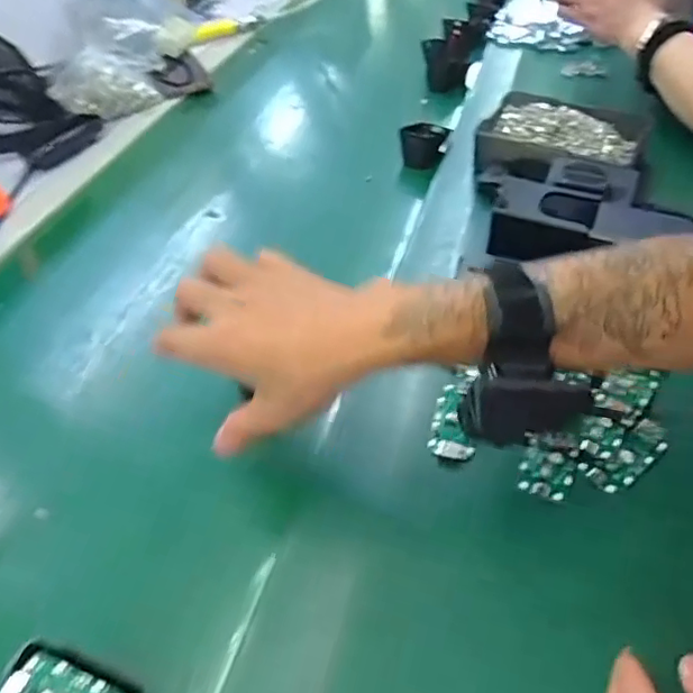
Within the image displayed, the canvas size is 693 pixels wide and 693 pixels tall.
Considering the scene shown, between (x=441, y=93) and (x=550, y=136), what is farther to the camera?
(x=441, y=93)

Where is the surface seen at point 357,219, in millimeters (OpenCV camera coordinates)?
(30, -301, 1480)

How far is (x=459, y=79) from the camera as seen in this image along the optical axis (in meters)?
0.861

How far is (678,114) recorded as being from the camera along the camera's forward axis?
0.689 meters

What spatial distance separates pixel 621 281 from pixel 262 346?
7.78 inches

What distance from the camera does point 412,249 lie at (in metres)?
0.573

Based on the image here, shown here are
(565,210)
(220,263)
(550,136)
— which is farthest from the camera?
(550,136)

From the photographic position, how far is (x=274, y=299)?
372 mm

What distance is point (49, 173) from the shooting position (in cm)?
79.7

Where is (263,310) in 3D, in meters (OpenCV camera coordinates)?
(-0.046, -0.022, 0.370)

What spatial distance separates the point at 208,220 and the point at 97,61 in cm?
37.4

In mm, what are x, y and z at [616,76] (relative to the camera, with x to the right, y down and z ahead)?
(360, -361, 815)

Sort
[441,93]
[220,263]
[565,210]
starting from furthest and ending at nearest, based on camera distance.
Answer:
[441,93] → [565,210] → [220,263]

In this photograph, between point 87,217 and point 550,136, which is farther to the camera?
point 87,217

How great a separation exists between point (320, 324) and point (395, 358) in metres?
0.046

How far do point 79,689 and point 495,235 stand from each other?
417mm

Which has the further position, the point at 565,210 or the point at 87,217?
the point at 87,217

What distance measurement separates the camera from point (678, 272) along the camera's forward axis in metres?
0.331

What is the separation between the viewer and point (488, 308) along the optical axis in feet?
1.128

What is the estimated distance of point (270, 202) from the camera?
139.4 centimetres

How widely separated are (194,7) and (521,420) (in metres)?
1.126

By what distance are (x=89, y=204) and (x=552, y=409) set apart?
71.2cm

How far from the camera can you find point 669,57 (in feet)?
2.128
